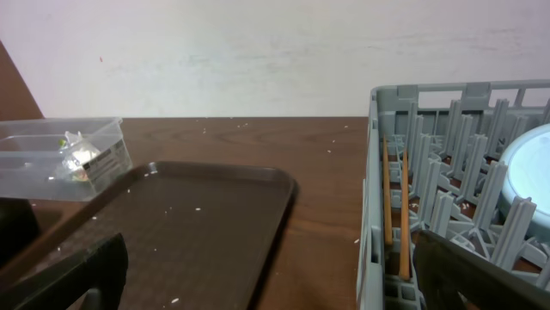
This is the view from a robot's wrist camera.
tool tip to the brown tray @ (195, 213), distance please

around 31.4 centimetres

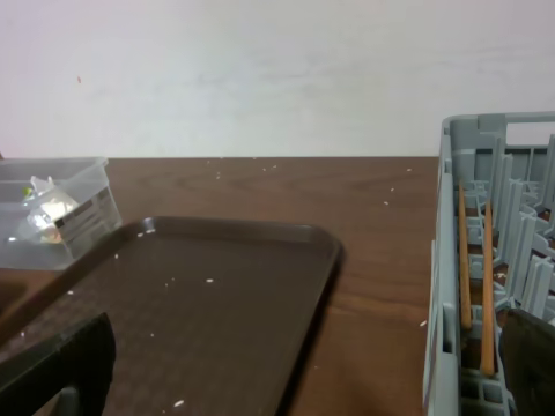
tool tip to the brown tray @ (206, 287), distance please

around 31.4 centimetres

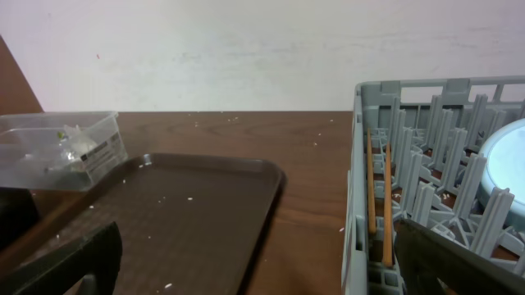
tool tip to the brown tray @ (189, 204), distance please

around 31.0 centimetres

